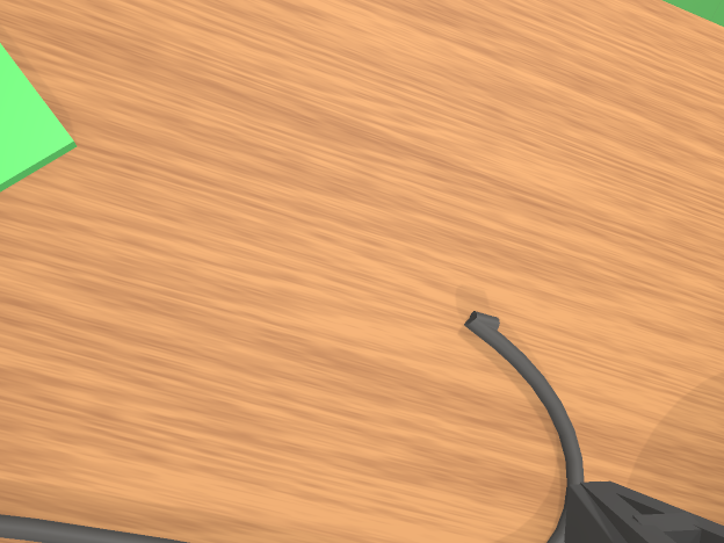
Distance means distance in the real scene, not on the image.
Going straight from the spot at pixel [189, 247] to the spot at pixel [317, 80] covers 3.5 inches.
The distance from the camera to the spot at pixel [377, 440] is 8.6 inches.
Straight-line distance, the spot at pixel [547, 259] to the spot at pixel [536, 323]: 1.1 inches.
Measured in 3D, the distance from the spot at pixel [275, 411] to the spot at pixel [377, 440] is 1.7 inches.
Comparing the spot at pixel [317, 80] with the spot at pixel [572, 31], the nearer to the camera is the spot at pixel [317, 80].
